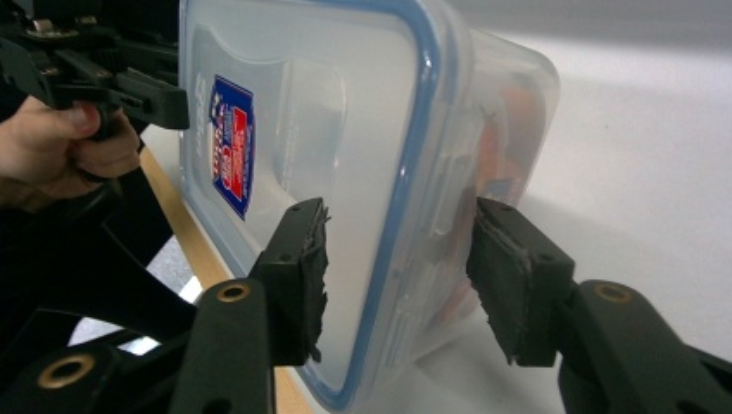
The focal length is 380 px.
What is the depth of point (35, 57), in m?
0.19
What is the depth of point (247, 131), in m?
0.18
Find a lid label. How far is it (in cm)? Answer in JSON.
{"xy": [232, 99], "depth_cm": 18.6}
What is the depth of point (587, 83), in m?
0.18
